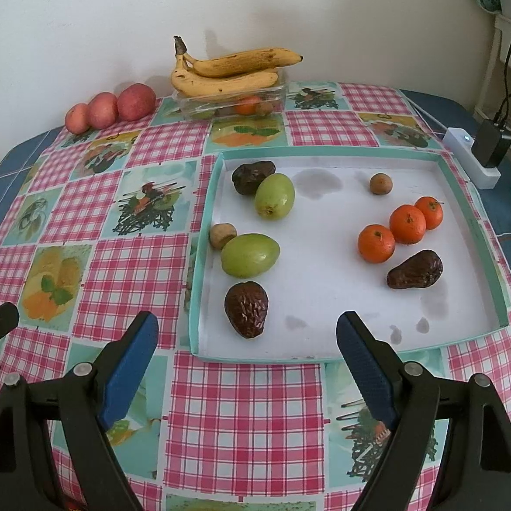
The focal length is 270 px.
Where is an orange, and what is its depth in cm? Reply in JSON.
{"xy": [376, 241], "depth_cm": 21.7}
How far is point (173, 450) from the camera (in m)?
0.16
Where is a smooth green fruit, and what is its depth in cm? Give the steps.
Pixel: (247, 255)
Edge pixels: (221, 255), (278, 255)
Apparent size = 278 - 221 = 57 px
Actual size ≈ 4.9 cm
Distance from the camera = focal length · actual size / apparent size = 270 · 4.9 / 57 = 23.2 cm
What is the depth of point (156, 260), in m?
0.27
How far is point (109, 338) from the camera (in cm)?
22.5
